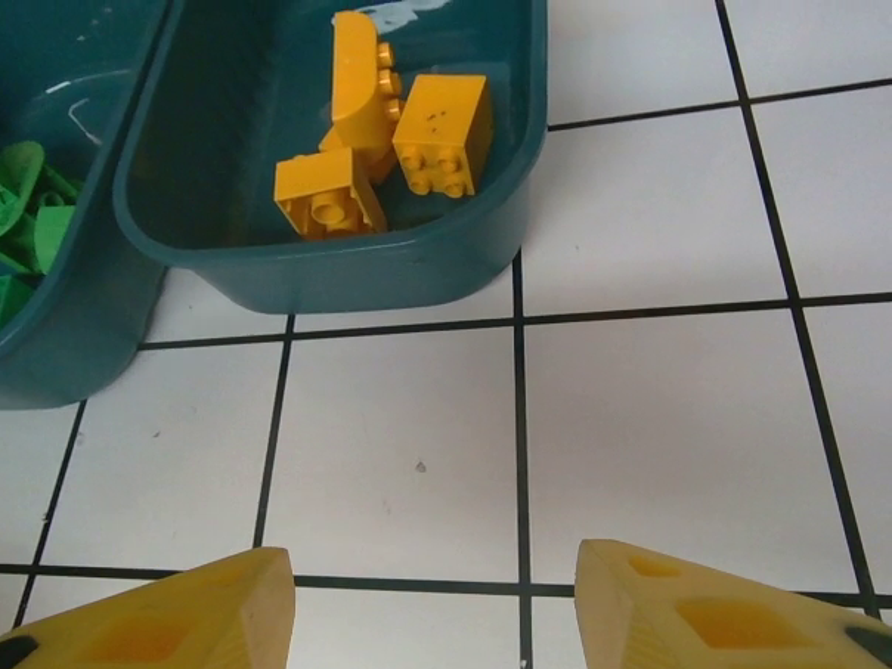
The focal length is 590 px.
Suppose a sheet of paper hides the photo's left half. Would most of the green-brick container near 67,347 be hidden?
yes
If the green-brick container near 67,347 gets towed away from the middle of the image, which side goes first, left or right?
left
